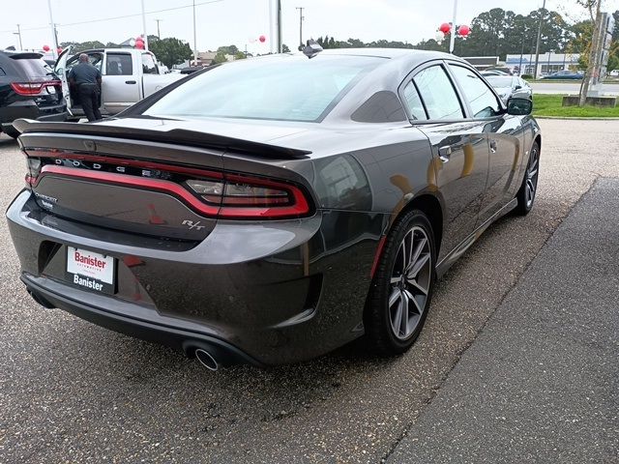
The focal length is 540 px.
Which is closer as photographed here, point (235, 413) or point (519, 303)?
point (235, 413)

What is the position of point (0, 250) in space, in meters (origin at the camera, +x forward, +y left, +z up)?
(4.41, 2.53, -0.15)

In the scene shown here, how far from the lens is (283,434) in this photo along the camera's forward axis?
7.09ft

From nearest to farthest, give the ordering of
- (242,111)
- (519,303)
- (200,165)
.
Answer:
1. (200,165)
2. (242,111)
3. (519,303)

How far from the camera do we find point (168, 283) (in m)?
2.02

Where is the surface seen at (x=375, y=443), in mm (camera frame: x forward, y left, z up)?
(2094, -258, -823)

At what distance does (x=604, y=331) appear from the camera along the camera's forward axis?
2994 millimetres

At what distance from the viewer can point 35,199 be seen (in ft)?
8.50

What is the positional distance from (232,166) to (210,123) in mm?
727

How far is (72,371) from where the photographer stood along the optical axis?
261 cm

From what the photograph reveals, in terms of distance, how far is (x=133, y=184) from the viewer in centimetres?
207

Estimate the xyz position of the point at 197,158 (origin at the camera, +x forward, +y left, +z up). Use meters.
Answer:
(1.93, 0.40, 0.27)

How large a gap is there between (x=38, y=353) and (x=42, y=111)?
28.3 ft

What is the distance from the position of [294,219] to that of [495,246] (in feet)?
9.64

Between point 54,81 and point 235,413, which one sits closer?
point 235,413

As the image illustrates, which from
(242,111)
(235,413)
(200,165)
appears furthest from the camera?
(242,111)

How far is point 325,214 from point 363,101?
89cm

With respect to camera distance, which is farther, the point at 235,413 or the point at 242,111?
the point at 242,111

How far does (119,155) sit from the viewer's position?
81.7 inches

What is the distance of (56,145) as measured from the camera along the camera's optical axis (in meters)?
2.30

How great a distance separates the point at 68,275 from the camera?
2.34m

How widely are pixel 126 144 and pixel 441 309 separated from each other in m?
2.10

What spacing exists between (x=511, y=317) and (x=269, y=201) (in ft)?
6.22
